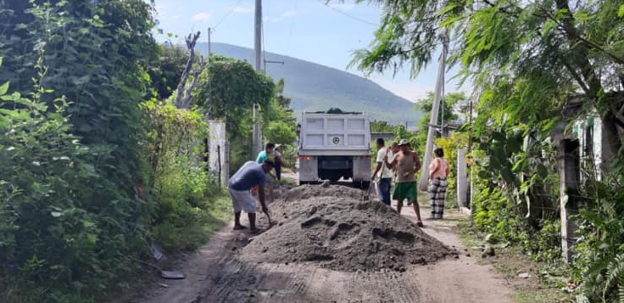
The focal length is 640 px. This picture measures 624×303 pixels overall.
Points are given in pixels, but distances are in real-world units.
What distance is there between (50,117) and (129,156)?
5.55ft

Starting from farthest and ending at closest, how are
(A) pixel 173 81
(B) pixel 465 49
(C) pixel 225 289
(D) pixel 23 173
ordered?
1. (A) pixel 173 81
2. (C) pixel 225 289
3. (B) pixel 465 49
4. (D) pixel 23 173

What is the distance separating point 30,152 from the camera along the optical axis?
5.03 meters

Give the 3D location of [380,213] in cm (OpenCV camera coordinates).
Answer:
(109, 99, 1025)

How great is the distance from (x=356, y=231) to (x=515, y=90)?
373cm

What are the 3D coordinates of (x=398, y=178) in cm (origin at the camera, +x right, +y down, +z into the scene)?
(165, 52, 1229)

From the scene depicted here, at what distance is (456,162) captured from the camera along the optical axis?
1642 cm

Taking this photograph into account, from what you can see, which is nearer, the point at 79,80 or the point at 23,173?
the point at 23,173

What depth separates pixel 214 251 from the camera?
926 centimetres

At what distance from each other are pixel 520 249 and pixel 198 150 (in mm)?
7237

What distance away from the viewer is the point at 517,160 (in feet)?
27.7

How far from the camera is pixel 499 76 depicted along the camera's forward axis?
5989 mm

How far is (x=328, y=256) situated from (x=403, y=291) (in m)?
1.64

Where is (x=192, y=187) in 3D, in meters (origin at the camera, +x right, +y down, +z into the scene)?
(-2.34, 0.71, 12.64)

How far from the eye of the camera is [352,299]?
6.57 metres

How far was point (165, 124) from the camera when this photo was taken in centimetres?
1091

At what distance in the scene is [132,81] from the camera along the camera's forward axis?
23.7ft

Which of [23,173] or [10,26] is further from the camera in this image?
[10,26]

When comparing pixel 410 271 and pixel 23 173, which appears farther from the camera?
pixel 410 271

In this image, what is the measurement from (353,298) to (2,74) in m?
3.98

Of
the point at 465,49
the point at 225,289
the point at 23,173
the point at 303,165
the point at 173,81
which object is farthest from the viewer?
the point at 173,81

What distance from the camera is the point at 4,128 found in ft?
15.8

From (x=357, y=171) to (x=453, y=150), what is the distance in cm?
398
